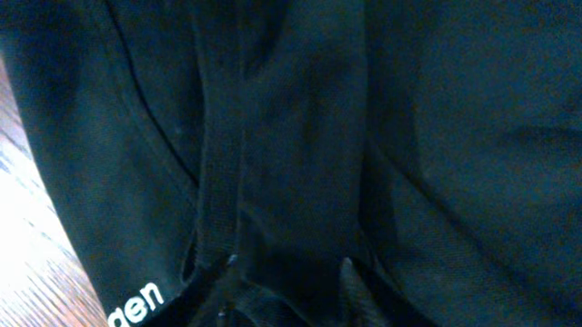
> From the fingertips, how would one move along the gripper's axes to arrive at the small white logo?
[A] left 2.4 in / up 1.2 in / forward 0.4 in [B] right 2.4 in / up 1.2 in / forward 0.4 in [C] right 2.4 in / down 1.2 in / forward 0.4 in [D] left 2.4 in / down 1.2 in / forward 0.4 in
D
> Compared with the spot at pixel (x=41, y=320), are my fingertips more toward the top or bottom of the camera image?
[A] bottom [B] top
B
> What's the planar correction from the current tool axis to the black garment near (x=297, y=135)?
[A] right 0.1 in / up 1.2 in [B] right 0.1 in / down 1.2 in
A
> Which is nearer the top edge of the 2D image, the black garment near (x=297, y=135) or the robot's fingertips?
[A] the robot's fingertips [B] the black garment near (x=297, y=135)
B
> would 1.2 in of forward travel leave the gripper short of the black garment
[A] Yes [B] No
A
